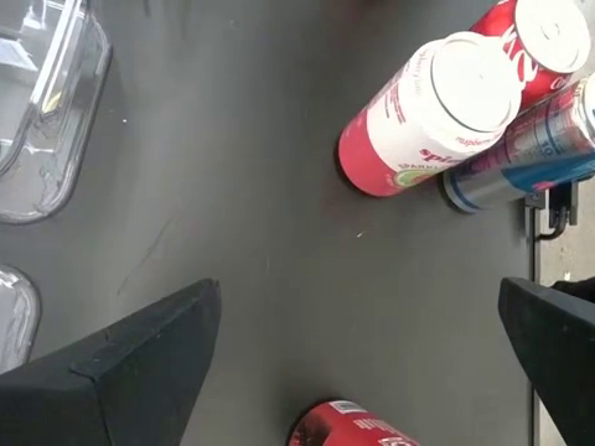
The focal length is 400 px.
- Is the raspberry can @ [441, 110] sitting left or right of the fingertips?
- right
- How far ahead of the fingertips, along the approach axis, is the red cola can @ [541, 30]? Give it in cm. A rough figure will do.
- 15 cm
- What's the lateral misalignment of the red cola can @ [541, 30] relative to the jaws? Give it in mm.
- 110 mm right
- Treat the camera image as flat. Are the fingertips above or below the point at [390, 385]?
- above
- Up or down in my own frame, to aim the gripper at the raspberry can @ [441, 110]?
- up
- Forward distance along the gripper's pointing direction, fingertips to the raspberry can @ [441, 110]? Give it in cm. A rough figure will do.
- 11 cm
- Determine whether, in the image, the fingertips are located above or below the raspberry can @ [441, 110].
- below
